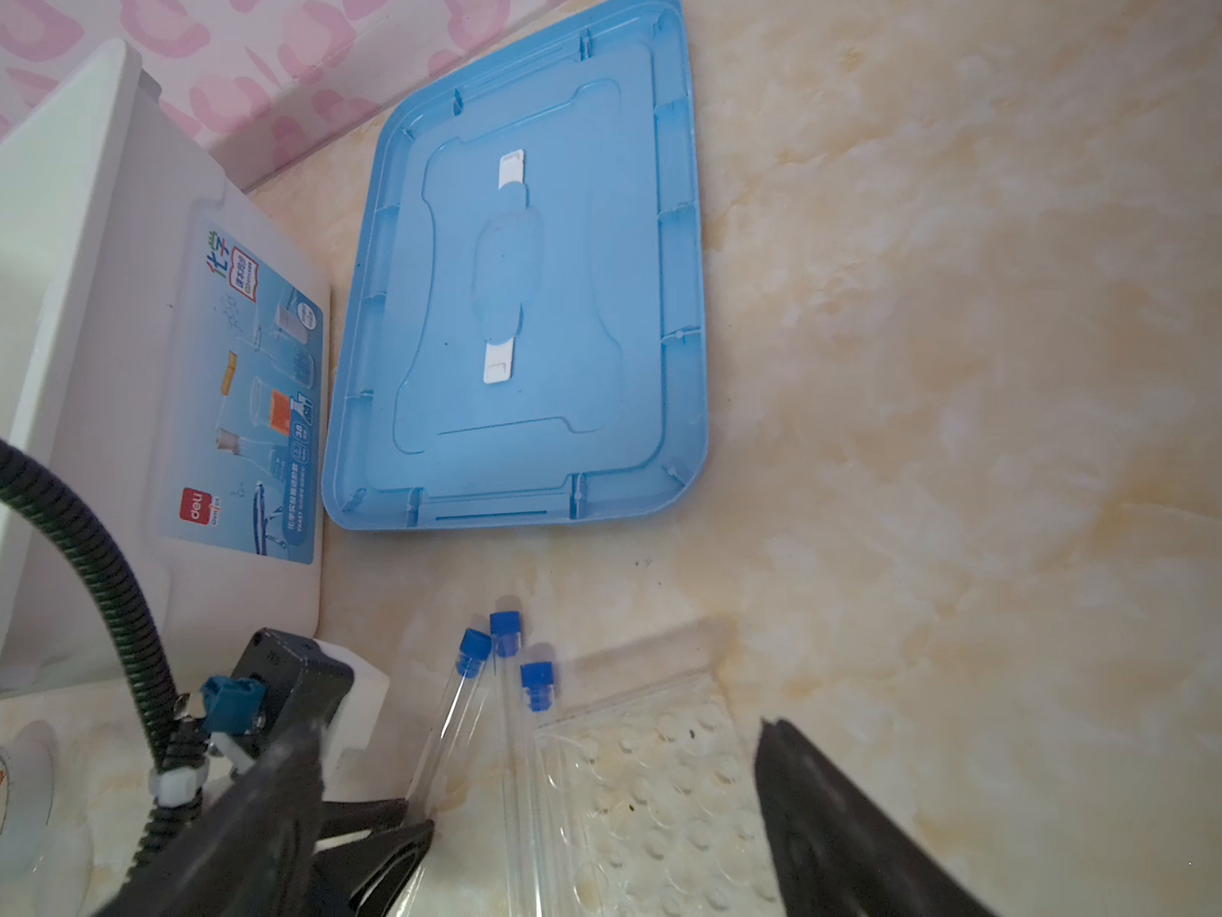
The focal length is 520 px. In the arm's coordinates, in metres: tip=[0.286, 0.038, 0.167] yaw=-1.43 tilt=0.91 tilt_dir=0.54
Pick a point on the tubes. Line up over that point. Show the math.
Tubes: pixel (511, 714)
Going straight down, the gripper lands at: (689, 696)
Gap right in the picture ~ -0.088 m
Gap up in the picture ~ -0.010 m
Picture right, in the arm's axes = (cos(yaw), sin(yaw)) = (cos(-1.43), sin(-1.43)) = (0.140, -0.990)
Picture up, in the arm's axes = (-sin(yaw), cos(yaw)) = (0.990, 0.140)
Move = gap right * picture right + gap up * picture up = -0.088 * (0.140, -0.990) + (-0.010) * (0.990, 0.140) = (-0.022, 0.086) m
Target = tip + move = (0.286, 0.038) + (-0.022, 0.086) = (0.264, 0.124) m
Length of the move = sqrt((-0.022)**2 + 0.086**2) = 0.089 m
Lined up to begin with (within 0.02 m)? 0.089 >= 0.02, so no
